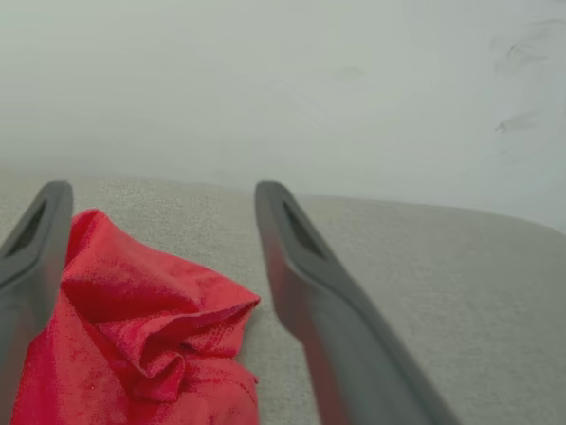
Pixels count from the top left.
what's the gap in depth from the spot at column 283, row 357 to the spot at column 323, row 211 -> About 153 mm.
What distance separates the spot at column 136, row 369 from the camera? -> It's roughly 212 mm from the lens.
does the camera sit more than 300 mm from the spot at column 24, row 133 -> Yes.
I'm trying to figure out if the spot at column 538, row 304 or the spot at column 36, row 166 is closer to the camera. Which? -> Closer: the spot at column 538, row 304
